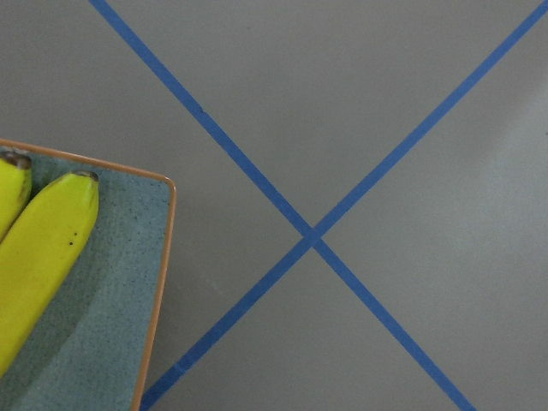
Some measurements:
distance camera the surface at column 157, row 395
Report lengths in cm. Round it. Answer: 28 cm.
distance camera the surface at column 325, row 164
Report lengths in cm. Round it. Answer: Close to 33 cm.
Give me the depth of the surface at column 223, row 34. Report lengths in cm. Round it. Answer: Approximately 33 cm.
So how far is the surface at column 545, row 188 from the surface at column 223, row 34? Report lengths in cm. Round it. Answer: Looks like 33 cm.
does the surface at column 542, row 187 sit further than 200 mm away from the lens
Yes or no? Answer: yes
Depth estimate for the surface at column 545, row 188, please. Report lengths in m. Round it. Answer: 0.38 m from the camera.
